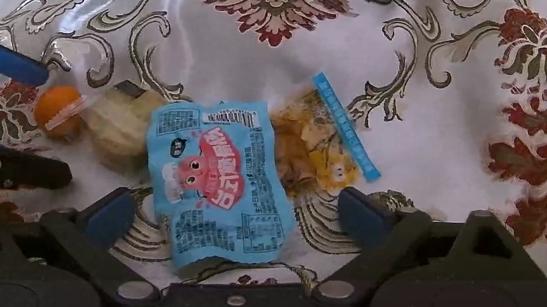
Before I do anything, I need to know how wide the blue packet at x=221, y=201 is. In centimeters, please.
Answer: I'd put it at 6.0 cm.
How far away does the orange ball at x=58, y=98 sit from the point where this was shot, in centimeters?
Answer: 19.7 cm or so.
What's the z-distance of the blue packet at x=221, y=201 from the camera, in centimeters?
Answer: Close to 14.4 cm.
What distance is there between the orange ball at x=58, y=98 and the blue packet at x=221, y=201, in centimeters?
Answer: The distance is about 12.7 cm.
